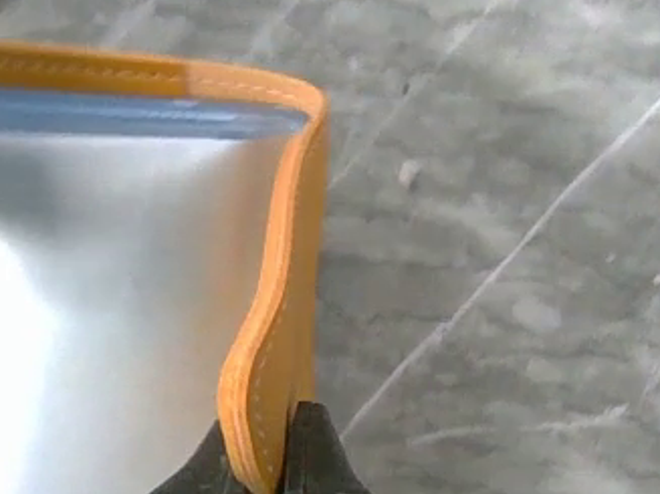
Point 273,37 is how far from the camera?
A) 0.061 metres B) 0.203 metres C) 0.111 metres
B
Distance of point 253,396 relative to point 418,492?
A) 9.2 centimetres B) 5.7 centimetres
A
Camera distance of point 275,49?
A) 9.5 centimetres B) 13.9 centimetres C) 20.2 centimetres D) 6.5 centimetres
C
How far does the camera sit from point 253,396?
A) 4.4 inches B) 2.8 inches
A
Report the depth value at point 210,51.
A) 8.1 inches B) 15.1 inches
A
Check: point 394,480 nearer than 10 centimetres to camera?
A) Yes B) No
B
